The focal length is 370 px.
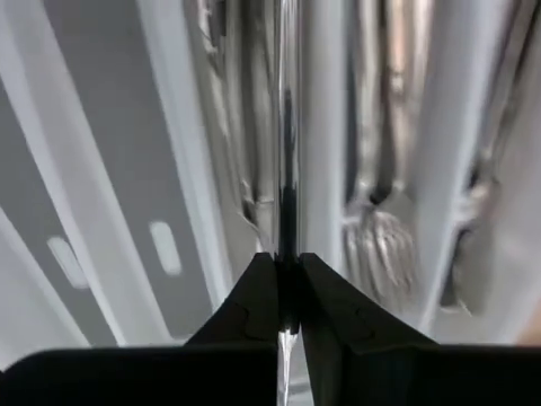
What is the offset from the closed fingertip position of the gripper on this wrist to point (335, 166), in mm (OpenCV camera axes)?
(28, -37, 69)

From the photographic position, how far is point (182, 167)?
17.5 cm

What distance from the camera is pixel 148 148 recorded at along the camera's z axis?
16.8cm

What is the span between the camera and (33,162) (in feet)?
0.54

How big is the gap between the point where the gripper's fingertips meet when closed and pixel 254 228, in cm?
9.4

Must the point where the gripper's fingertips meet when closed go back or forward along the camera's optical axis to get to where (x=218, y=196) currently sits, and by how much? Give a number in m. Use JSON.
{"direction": "forward", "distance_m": 0.076}

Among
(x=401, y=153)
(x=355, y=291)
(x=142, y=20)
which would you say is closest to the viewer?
(x=355, y=291)

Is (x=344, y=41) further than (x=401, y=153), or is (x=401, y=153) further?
(x=401, y=153)

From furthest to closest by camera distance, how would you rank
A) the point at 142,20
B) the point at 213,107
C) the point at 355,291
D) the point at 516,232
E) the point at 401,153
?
the point at 516,232
the point at 401,153
the point at 213,107
the point at 142,20
the point at 355,291

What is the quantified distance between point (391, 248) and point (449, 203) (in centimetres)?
4.2

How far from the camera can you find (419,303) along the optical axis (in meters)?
0.23

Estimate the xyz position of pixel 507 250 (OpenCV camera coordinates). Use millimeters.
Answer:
(139, 28, 224)

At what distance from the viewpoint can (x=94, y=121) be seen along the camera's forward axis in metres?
0.15

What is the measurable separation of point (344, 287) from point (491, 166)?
6.21 inches

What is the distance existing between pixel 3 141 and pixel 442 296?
0.854 ft

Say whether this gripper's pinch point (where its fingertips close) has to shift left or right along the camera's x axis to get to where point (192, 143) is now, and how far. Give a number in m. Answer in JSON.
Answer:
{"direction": "left", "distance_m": 0.039}

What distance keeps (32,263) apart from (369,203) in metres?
0.19

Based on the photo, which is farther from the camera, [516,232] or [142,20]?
[516,232]

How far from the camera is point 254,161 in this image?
179mm

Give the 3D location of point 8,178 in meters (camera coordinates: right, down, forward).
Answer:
(-0.124, -0.012, 0.163)

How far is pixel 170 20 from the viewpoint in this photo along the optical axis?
0.13 metres

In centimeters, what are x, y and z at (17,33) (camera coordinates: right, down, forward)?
(-9.5, -6.4, 13.0)

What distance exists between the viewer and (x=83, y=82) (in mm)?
145

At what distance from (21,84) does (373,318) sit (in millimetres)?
154

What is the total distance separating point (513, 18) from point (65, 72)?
186mm

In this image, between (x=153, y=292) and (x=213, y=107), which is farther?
(x=153, y=292)

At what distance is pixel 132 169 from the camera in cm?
17.3
